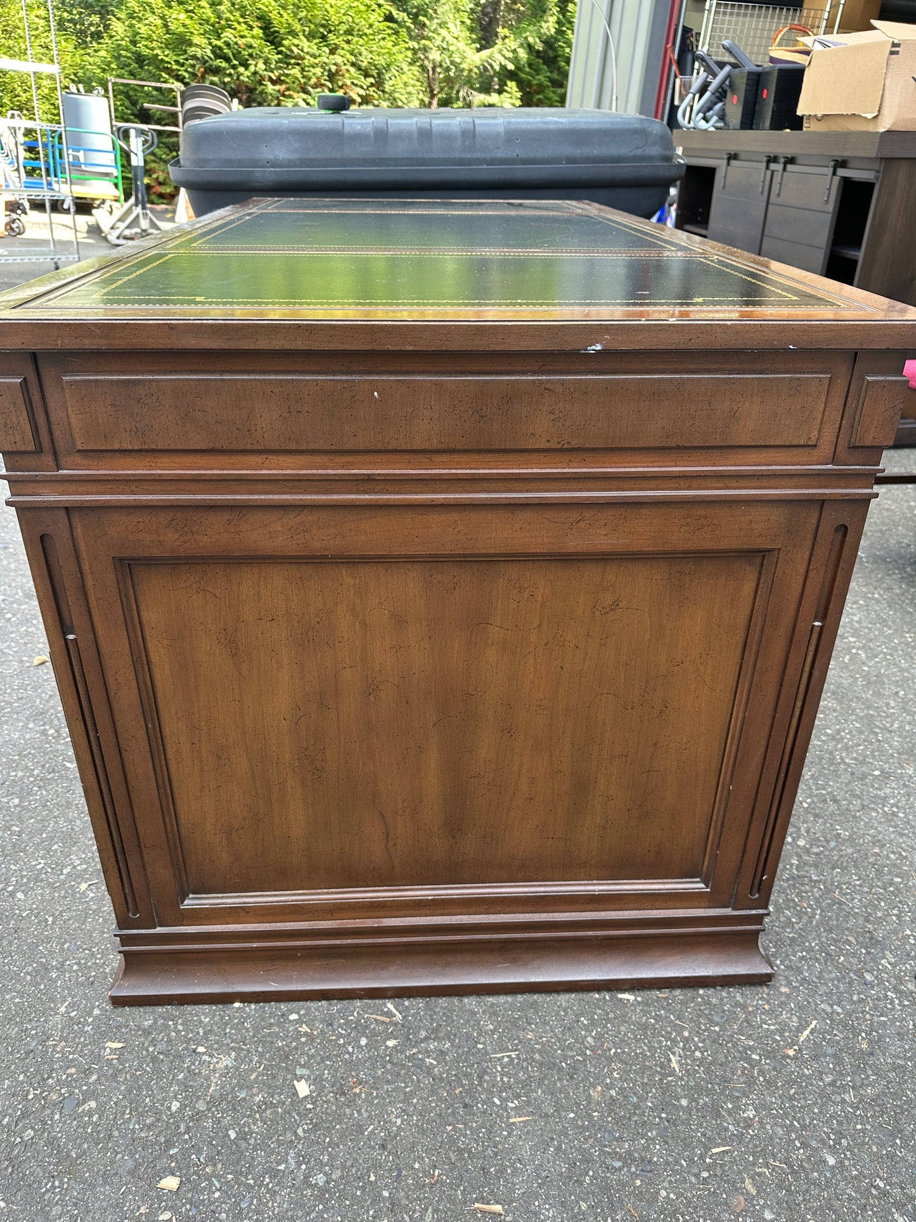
Work out whether the desk base molding or the raised wood panel at (x=438, y=409) is the more distant one.
the desk base molding

Sanity check: how long is the raised wood panel at (x=438, y=409) really (metres)? Roughly is fine.
approx. 0.7 m

What does the desk base molding measure lengthwise (metres)? Roughly is fine.
approx. 0.7 m

